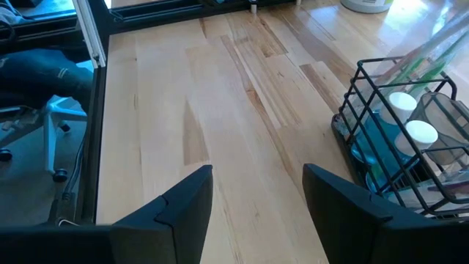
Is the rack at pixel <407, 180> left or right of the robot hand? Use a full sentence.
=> Measured against the claw, the rack at pixel <407, 180> lies right.
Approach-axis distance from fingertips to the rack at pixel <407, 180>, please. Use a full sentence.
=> The remaining forward travel before the fingers are even with the rack at pixel <407, 180> is 3 inches.
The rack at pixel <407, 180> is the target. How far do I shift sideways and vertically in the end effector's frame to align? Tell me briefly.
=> Shift 5 inches right and 2 inches down.
